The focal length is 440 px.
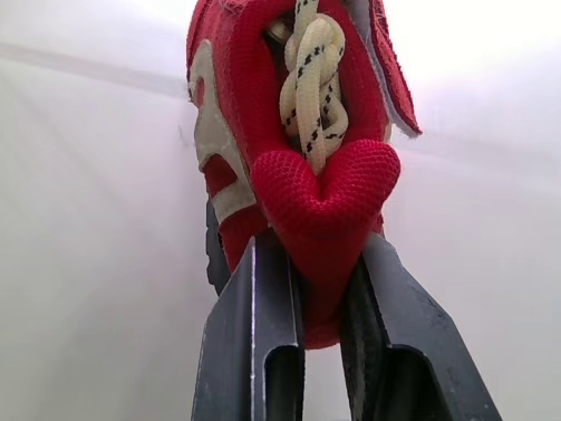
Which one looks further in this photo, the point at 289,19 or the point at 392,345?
the point at 289,19

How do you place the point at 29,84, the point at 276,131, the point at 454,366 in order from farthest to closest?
the point at 29,84 > the point at 276,131 > the point at 454,366

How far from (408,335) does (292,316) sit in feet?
0.056

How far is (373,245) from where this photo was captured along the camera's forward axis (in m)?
0.079

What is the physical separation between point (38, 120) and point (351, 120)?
0.656ft

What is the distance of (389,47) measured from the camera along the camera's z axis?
0.330ft

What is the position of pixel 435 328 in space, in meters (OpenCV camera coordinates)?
(0.023, 0.018, 0.064)

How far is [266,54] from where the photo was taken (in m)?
0.089

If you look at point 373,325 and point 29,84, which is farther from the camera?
point 29,84

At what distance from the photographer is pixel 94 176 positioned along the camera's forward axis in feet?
0.677

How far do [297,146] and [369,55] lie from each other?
2.7 centimetres

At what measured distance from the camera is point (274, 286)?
6.9 centimetres

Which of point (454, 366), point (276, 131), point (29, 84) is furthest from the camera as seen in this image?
point (29, 84)

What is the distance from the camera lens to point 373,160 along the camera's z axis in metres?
0.075

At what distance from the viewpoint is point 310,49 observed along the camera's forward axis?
0.084 m

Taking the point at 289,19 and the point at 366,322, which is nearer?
the point at 366,322

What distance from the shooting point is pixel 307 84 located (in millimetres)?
82

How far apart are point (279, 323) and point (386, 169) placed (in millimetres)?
31

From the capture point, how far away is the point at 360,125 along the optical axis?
3.34 inches

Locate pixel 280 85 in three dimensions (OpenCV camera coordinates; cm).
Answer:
(0.0, -2.5, 9.0)

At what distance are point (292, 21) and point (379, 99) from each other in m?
0.025

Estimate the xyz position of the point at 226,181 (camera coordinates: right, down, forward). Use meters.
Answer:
(-0.013, -0.007, 0.106)

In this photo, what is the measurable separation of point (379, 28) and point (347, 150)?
0.035 metres
